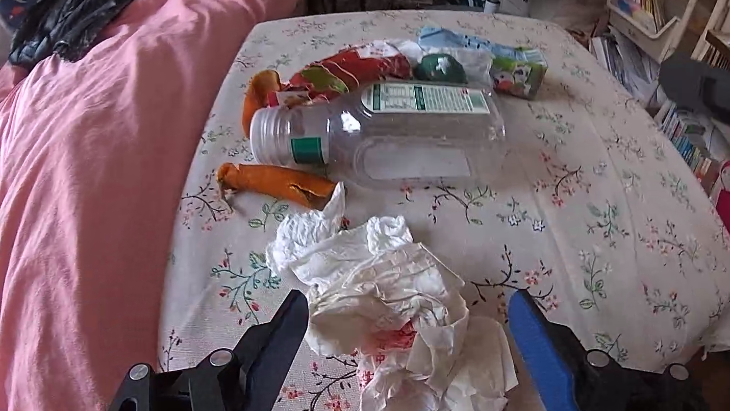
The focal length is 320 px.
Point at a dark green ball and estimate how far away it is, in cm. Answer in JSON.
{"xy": [438, 70], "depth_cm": 21.5}
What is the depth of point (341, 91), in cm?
16.8
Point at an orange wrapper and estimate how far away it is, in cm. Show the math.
Location: (274, 183)
Opposite edges: (272, 197), (279, 166)
Apparent span = √((279 − 272)² + (197 − 166)²) = 32 px
Actual span ≈ 1.9 cm
Distance from the camera = focal length × actual span / apparent span = 320 × 1.9 / 32 = 19.0 cm
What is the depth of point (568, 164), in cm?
23.7
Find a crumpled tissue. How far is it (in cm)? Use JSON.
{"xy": [402, 329], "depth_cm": 13.7}
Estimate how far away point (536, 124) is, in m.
0.264
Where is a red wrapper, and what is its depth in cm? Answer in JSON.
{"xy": [352, 70], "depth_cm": 17.4}
